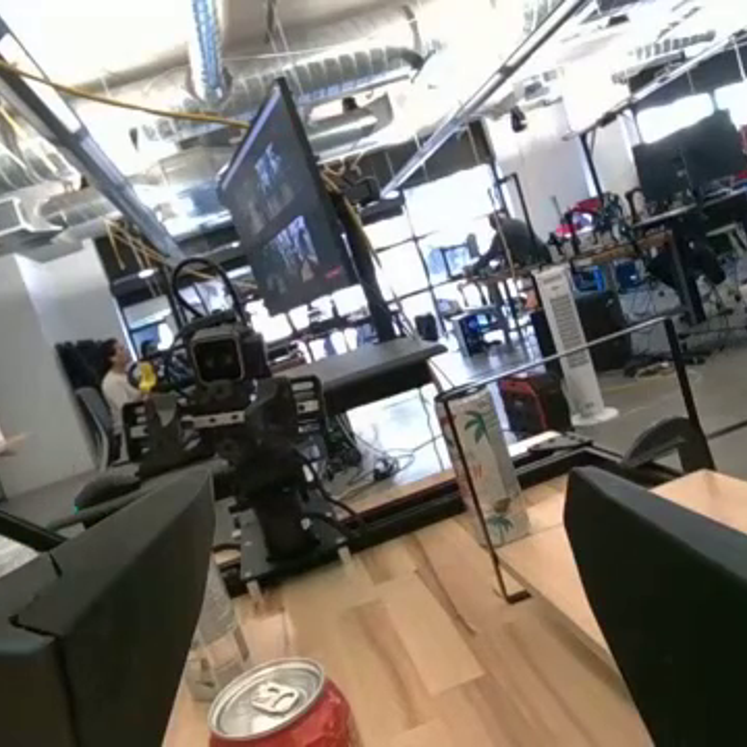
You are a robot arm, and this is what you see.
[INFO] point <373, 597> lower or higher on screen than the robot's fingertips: Lower.
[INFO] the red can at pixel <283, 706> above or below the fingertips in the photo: Below.
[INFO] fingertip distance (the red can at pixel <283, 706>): 8.4 inches.
